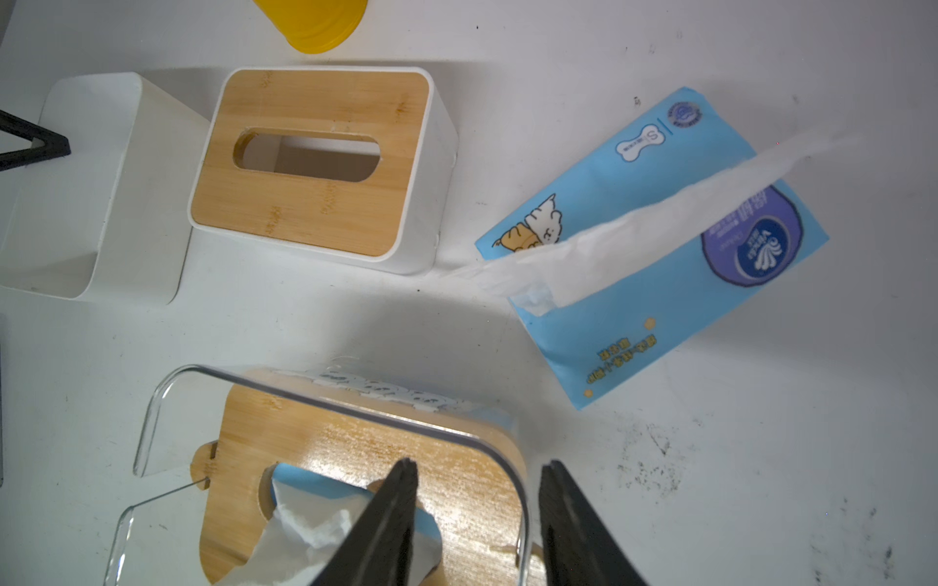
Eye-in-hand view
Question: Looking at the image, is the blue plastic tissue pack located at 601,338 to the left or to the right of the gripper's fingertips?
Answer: right

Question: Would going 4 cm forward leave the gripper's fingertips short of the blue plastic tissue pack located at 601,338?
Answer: yep

